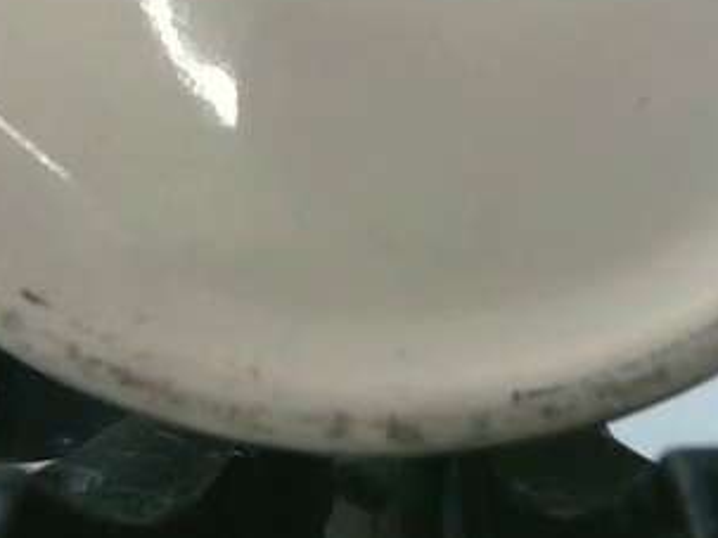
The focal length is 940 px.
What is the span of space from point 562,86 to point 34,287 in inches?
1.80

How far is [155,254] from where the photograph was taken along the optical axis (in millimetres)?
76

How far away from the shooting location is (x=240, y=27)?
0.259ft

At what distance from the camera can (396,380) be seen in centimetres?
7.2

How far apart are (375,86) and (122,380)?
0.104 feet

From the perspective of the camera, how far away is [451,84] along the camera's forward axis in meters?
0.079

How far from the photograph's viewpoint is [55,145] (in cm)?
7.7

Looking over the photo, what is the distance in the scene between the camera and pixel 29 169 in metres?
0.076

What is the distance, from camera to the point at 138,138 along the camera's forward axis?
78 millimetres

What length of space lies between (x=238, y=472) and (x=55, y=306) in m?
0.020

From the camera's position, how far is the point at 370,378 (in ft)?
0.237

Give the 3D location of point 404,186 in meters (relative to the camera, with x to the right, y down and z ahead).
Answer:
(0.004, -0.007, 0.078)

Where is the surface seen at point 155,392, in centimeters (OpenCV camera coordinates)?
(-1.6, 0.9, 7.3)

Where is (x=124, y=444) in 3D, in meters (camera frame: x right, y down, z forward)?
(-0.020, 0.015, 0.081)

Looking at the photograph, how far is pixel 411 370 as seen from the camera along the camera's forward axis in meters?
0.072
